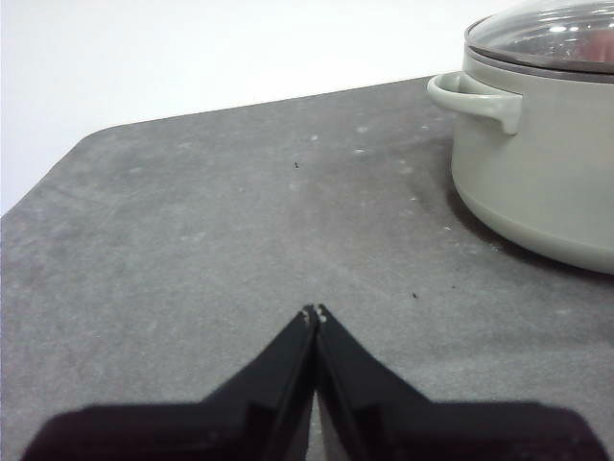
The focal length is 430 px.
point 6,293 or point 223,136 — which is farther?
point 223,136

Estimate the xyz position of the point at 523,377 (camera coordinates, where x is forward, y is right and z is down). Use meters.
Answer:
(0.240, 0.114, 0.080)

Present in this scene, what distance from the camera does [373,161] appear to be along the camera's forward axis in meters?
0.500

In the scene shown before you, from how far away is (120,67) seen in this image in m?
0.708

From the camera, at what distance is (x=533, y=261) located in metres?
0.318

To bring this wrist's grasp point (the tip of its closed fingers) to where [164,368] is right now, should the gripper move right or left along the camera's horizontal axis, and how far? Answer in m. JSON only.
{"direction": "left", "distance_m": 0.095}

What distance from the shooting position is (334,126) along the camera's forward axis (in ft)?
2.011

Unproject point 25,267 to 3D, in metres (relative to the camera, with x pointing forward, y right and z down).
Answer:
(0.403, -0.266, 0.034)

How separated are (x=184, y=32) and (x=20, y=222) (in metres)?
0.387

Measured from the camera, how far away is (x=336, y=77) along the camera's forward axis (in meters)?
0.754

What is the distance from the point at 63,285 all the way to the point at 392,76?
61.5 cm

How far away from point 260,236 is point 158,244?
97mm

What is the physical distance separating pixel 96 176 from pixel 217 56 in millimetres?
288

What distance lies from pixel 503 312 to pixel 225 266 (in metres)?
0.213

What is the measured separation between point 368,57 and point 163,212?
0.469 metres

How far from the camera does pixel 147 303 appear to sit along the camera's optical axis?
337mm

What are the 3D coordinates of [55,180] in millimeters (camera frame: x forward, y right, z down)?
(578, -341, -67)

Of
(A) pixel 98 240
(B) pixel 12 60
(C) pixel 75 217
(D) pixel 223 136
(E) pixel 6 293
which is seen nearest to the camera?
(E) pixel 6 293

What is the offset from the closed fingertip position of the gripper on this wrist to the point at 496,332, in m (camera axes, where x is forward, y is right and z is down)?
(0.136, 0.112, 0.036)

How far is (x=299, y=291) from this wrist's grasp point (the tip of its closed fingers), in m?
0.193

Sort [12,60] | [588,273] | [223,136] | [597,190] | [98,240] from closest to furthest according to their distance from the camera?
[597,190] < [588,273] < [98,240] < [223,136] < [12,60]

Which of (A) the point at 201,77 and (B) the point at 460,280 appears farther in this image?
(A) the point at 201,77

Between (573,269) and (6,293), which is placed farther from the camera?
(6,293)

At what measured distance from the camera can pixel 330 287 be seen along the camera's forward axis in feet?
1.066

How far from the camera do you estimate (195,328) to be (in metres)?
0.306

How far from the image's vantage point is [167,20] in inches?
26.79

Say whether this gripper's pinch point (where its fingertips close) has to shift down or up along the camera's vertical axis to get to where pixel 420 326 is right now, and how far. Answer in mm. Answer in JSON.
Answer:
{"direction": "down", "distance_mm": 34}
